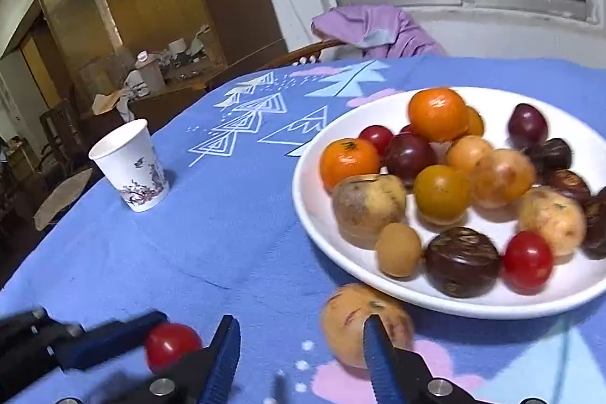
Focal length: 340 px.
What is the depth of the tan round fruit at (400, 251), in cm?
17.7
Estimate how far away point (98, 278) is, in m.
0.274
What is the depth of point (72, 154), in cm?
158.6
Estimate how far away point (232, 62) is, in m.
1.094
